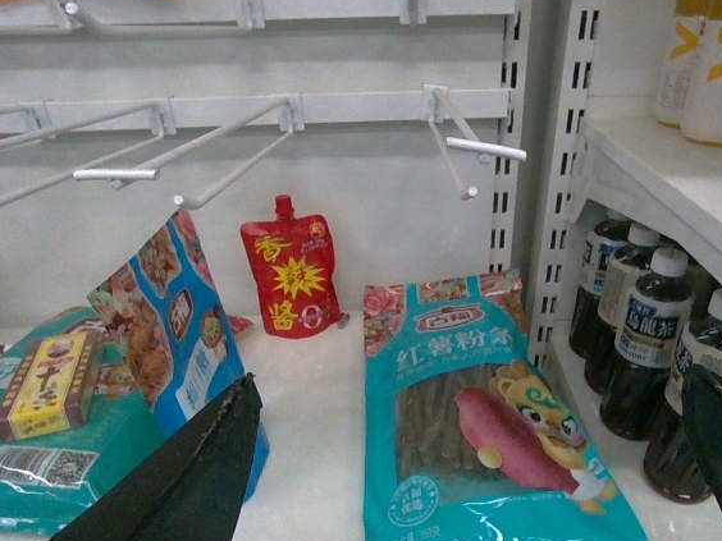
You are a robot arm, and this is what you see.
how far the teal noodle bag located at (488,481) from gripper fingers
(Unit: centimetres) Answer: About 32.2 centimeters from the teal noodle bag located at (488,481).
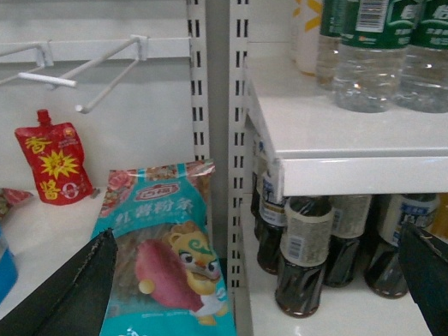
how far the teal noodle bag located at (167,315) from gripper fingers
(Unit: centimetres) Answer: About 32.0 centimeters from the teal noodle bag located at (167,315).
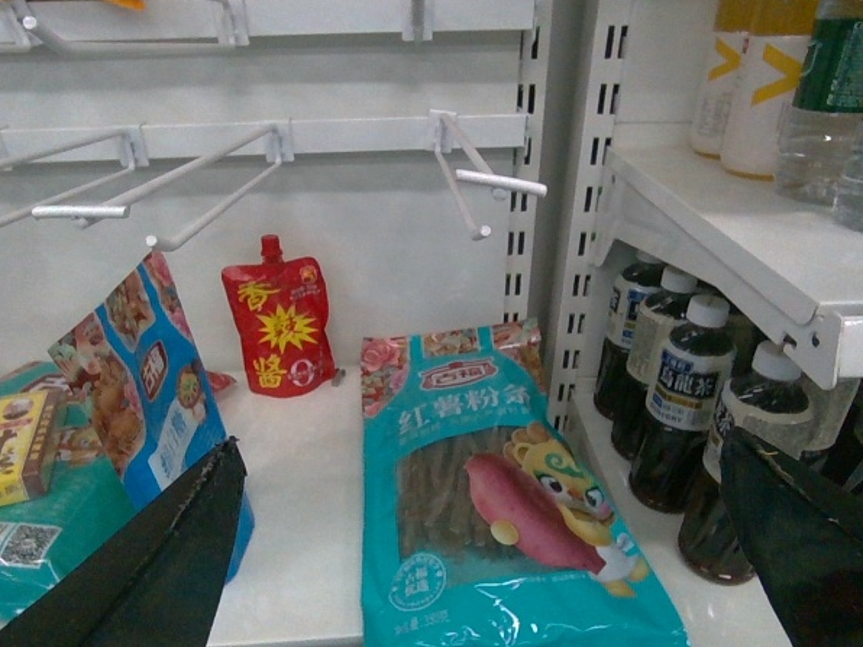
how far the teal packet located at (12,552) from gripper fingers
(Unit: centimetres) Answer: About 42.1 centimeters from the teal packet located at (12,552).
